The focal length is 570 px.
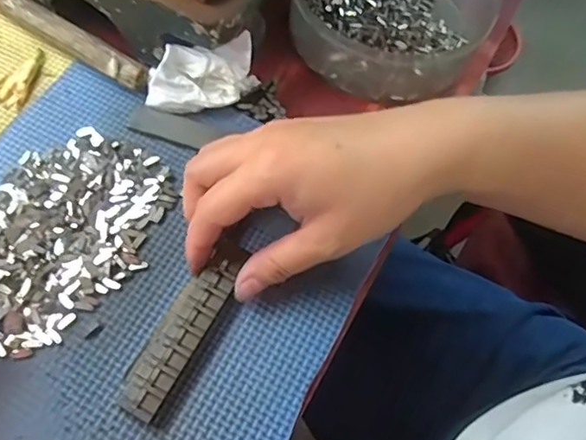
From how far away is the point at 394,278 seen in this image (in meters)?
0.440

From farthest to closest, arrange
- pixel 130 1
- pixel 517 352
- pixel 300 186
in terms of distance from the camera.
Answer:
pixel 517 352 > pixel 130 1 > pixel 300 186

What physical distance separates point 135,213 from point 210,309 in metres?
0.074

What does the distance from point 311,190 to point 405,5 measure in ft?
0.765

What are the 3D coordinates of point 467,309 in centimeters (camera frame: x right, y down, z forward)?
(13.3, 6.8, 44.1)

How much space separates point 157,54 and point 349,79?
127 mm

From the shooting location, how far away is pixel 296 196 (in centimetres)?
26.2

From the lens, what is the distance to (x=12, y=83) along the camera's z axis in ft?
1.138

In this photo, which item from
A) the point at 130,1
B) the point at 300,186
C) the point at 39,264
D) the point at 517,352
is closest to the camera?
the point at 300,186

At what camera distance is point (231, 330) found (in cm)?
29.7

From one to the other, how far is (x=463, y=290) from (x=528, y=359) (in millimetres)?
68

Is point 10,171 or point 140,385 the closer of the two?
point 140,385

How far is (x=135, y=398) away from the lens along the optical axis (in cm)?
26.8

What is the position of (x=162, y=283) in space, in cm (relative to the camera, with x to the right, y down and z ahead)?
(-7.1, 3.5, 30.6)

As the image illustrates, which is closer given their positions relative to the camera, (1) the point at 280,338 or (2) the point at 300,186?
(2) the point at 300,186

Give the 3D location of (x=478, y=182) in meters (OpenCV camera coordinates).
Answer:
(0.092, -0.019, 0.287)

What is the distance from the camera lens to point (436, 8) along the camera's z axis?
1.403ft

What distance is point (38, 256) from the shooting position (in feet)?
0.959

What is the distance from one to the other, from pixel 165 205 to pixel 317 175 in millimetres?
108

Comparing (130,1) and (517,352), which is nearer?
(130,1)

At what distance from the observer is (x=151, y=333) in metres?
0.293

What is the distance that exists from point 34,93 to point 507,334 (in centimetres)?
37.6

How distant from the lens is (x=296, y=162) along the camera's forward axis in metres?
0.257
